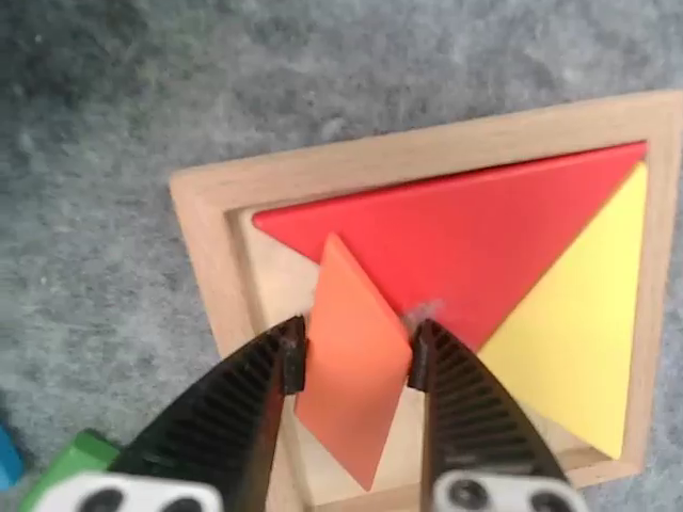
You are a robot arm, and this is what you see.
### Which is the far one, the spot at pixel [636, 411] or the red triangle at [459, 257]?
The spot at pixel [636, 411].

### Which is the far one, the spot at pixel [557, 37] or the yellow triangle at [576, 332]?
The yellow triangle at [576, 332].

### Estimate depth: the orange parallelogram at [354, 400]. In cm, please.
Estimated at 12.6 centimeters.

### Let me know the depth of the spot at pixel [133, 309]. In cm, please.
Roughly 13.0 centimeters.

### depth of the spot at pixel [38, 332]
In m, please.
Maybe 0.128 meters.

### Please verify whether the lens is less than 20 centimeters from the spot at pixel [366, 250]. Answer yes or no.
Yes.

